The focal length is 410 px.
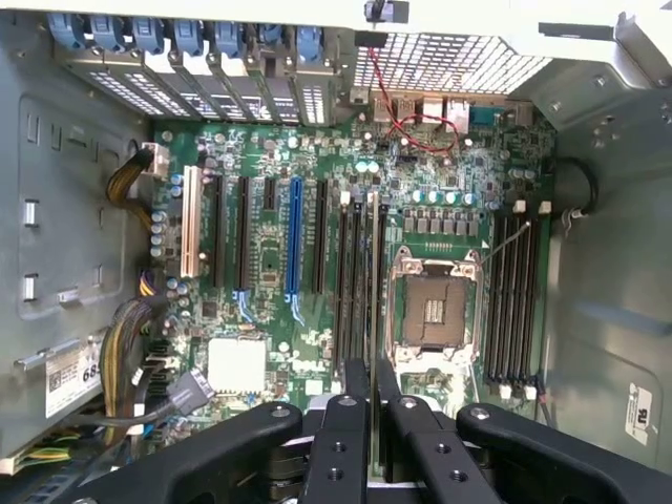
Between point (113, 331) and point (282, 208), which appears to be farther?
point (282, 208)

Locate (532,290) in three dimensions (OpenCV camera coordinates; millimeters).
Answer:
(160, 27, 333)

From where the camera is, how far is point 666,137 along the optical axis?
224mm

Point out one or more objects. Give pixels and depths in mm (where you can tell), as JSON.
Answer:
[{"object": "processor socket", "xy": [434, 310], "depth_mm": 333}, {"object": "ram", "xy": [373, 294]}]

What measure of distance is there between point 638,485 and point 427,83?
0.257 metres

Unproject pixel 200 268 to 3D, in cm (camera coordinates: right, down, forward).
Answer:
(-10.7, 0.9, 32.8)

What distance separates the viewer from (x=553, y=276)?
1.087 feet

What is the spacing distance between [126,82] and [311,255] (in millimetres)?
170

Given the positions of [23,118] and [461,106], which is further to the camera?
[461,106]

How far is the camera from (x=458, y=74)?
0.843 feet

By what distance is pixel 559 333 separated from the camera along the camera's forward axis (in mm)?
325

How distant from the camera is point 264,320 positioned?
33.2 cm

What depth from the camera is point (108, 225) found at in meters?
0.279

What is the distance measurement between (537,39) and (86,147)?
0.255 m

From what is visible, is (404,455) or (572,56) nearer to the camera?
(404,455)

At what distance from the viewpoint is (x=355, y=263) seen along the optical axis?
32.9 cm

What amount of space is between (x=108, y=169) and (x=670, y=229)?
343mm

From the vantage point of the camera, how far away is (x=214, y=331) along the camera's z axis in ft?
1.088
